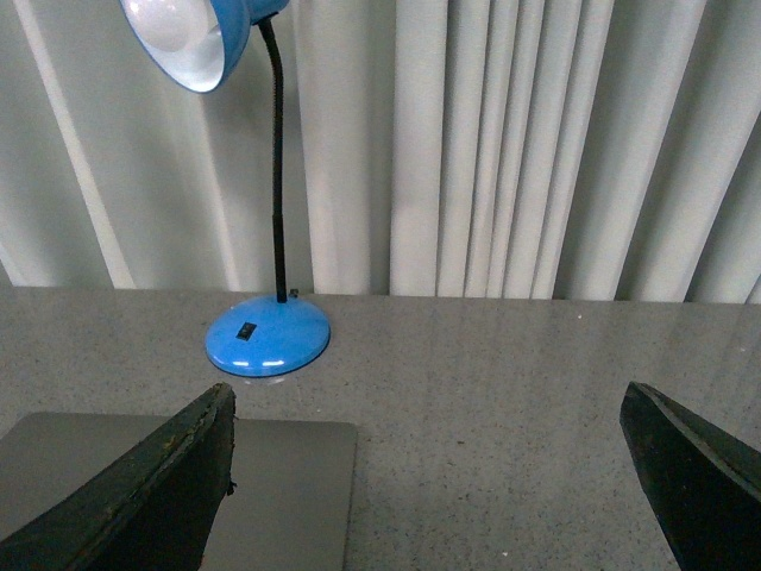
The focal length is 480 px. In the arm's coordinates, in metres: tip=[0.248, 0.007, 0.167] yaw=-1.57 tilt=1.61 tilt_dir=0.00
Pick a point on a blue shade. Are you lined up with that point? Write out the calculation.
Blue shade: pixel (190, 36)
Spot straight below the gripper: below the picture
Offset right in the picture ≈ -0.150 m
Offset up in the picture ≈ 0.323 m
Picture right, in the arm's axes = (cos(yaw), sin(yaw)) = (cos(-1.57), sin(-1.57)) = (0.001, -1.000)
Picture up, in the arm's axes = (-sin(yaw), cos(yaw)) = (1.000, 0.001)
Move = offset right * picture right + offset up * picture up = -0.150 * (0.001, -1.000) + 0.323 * (1.000, 0.001) = (0.323, 0.150) m
New position = tip + move = (0.248, 0.007) + (0.323, 0.150) = (0.571, 0.157) m
Distance to move = sqrt(0.323^2 + 0.150^2) = 0.356 m
Lined up (within 0.02 m)? 0.356 >= 0.02, so no
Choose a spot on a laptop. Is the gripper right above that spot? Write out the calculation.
Laptop: pixel (281, 487)
Spot straight below the gripper: below the picture
Offset right in the picture ≈ -0.092 m
Offset up in the picture ≈ 0.176 m
Picture right, in the arm's axes = (cos(yaw), sin(yaw)) = (cos(-1.57), sin(-1.57)) = (0.001, -1.000)
Picture up, in the arm's axes = (-sin(yaw), cos(yaw)) = (1.000, 0.001)
Move = offset right * picture right + offset up * picture up = -0.092 * (0.001, -1.000) + 0.176 * (1.000, 0.001) = (0.176, 0.092) m
New position = tip + move = (0.248, 0.007) + (0.176, 0.092) = (0.424, 0.099) m
Distance to move = sqrt(0.176^2 + 0.092^2) = 0.199 m
Lined up (within 0.02 m)? 0.199 >= 0.02, so no
